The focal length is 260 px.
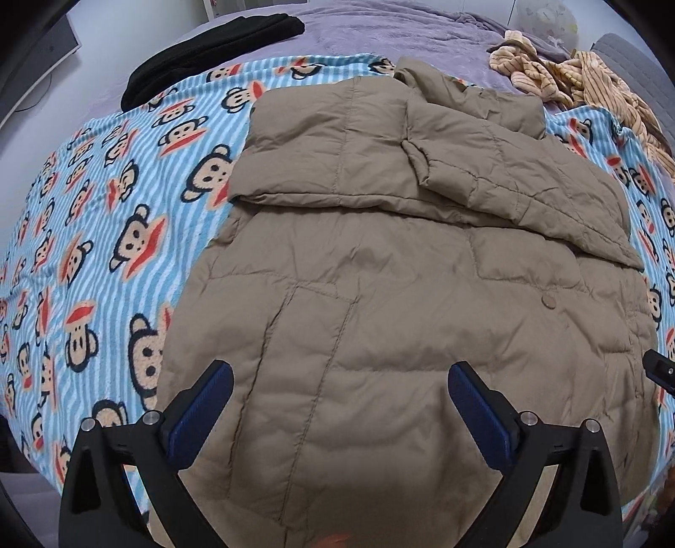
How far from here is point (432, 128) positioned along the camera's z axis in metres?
0.211

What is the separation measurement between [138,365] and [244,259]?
136mm

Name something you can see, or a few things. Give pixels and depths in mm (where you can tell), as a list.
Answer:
- tan quilted puffer jacket (401, 270): 164 mm
- blue-striped monkey-print fleece blanket (96, 236)
- black folded garment (211, 55)

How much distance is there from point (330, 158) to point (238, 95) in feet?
0.860

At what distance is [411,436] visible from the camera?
0.387 feet

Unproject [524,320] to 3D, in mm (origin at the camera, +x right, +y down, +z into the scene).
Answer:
(118, 21, 136)

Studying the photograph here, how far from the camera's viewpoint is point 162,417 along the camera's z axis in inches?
2.47

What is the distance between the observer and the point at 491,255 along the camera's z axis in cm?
17.2

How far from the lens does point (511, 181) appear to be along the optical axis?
0.185 m

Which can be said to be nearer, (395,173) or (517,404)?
(517,404)

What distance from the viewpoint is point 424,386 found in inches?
5.03

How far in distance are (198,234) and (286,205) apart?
0.091 m

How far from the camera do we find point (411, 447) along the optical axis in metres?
0.115

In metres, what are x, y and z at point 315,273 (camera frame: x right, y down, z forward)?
(-0.016, -0.009, 0.163)

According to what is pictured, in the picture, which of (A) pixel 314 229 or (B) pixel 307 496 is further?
(A) pixel 314 229

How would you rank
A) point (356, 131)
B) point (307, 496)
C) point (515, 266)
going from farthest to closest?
1. point (356, 131)
2. point (515, 266)
3. point (307, 496)

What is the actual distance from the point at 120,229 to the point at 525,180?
1.399ft

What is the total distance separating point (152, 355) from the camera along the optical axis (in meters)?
0.169
